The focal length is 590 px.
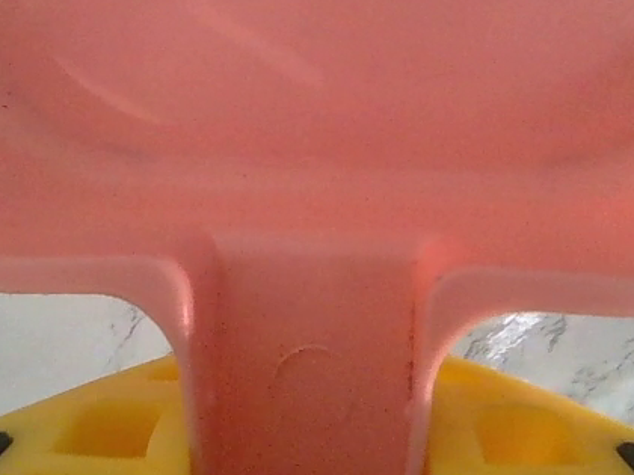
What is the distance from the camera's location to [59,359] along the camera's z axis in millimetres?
199

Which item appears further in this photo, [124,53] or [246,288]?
[124,53]

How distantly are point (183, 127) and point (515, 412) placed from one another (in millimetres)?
67

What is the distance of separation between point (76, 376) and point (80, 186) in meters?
0.129

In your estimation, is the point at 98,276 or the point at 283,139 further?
the point at 283,139

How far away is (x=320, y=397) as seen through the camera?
65mm

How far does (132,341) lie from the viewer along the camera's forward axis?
0.191 m

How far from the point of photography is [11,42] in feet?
0.312

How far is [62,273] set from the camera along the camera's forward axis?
6.5cm

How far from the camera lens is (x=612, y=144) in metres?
0.091

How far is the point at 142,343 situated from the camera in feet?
0.626

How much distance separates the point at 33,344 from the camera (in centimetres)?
19.8

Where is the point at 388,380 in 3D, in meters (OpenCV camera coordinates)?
(0.008, 0.015, 0.064)

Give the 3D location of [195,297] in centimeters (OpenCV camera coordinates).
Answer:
(-1.3, 0.6, 6.3)

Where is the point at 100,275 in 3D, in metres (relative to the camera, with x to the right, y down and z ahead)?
(-0.024, 0.004, 0.064)

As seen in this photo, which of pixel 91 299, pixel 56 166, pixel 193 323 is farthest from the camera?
pixel 91 299

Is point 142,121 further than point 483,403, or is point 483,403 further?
point 142,121

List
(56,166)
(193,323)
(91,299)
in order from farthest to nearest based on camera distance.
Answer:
1. (91,299)
2. (56,166)
3. (193,323)

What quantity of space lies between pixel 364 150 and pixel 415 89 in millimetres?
13

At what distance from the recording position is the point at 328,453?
6.8 centimetres

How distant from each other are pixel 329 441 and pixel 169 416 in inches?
0.81

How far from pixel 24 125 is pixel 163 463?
6.0 cm

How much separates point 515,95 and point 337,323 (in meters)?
0.053
